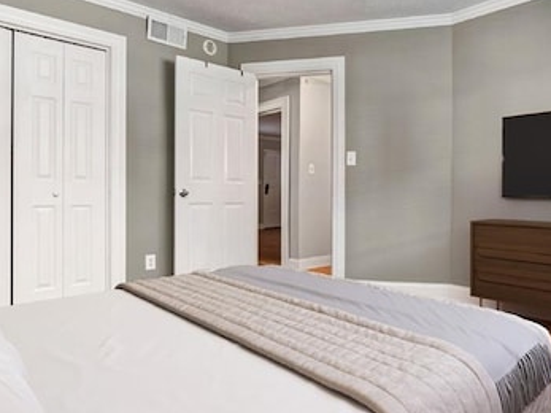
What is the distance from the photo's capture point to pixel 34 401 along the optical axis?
0.73 metres

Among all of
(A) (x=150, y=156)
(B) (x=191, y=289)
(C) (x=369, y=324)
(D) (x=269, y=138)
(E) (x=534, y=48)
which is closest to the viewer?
(C) (x=369, y=324)

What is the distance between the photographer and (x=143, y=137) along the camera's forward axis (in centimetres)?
392

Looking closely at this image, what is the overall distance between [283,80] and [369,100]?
7.14 feet

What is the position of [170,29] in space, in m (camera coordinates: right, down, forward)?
(-0.89, -1.54, 4.01)

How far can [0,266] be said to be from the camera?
10.8ft

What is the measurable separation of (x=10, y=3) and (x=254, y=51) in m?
1.97

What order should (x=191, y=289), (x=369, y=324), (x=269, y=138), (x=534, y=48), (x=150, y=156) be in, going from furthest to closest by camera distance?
(x=269, y=138)
(x=150, y=156)
(x=534, y=48)
(x=191, y=289)
(x=369, y=324)

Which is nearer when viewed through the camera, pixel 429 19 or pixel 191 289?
pixel 191 289

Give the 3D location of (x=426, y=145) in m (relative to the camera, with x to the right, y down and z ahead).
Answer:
(1.35, -0.54, 3.88)

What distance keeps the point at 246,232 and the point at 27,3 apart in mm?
2451

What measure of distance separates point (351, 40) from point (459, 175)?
157 centimetres

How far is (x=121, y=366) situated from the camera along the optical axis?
1126 millimetres

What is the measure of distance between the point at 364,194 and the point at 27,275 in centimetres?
274

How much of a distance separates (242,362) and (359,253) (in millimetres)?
3136

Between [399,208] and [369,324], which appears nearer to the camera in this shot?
[369,324]

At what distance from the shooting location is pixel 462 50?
371cm

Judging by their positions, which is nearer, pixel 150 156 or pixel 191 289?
pixel 191 289

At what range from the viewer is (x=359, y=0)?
140 inches

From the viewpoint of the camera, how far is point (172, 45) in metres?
4.04

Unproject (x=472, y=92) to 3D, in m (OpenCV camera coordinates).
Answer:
(1.67, -0.96, 3.66)

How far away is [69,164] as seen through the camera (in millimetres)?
3539

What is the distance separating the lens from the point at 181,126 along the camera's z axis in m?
3.89
